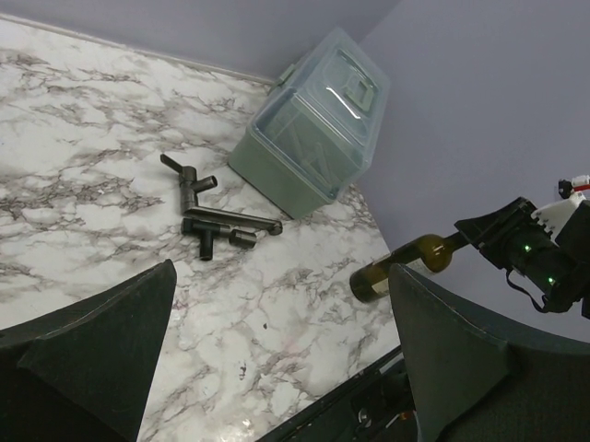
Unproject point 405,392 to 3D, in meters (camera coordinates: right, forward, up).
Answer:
(0.195, 0.652, -0.304)

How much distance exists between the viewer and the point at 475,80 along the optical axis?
0.79 m

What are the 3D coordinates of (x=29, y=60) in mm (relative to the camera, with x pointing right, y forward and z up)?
(-406, 541, 250)

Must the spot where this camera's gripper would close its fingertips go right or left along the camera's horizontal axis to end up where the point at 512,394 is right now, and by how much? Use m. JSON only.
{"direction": "right", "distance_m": 0.046}

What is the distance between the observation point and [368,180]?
100.3 cm

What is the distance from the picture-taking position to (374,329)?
29.63 inches

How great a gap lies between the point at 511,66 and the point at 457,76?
0.11m

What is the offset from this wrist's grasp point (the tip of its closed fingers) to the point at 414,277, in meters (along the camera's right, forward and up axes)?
(0.046, -0.026, 0.001)

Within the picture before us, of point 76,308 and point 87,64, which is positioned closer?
point 76,308

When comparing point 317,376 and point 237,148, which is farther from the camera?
point 237,148

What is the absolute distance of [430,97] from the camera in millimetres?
860

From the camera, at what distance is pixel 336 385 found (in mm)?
622

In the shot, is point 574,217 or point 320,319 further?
point 320,319

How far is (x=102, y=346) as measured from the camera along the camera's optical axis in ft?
0.30

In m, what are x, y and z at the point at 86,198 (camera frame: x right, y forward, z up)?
(-0.294, 0.498, 0.038)

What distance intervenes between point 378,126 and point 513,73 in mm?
315

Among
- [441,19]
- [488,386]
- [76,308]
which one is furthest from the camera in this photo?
[441,19]

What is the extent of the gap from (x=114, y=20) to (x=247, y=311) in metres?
0.56

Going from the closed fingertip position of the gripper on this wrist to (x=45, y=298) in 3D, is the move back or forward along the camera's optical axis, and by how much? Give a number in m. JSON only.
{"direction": "forward", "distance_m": 0.265}

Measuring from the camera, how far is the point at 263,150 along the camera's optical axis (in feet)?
2.08

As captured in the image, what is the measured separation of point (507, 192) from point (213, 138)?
630 mm

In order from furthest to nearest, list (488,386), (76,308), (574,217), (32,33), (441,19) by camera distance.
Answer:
(441,19) > (32,33) > (574,217) > (76,308) > (488,386)

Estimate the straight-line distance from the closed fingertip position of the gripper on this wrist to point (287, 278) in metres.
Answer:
0.52

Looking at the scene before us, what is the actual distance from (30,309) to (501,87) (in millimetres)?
901

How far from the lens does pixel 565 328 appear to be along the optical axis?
0.73 metres

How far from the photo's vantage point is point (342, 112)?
633 mm

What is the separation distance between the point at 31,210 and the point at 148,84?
336mm
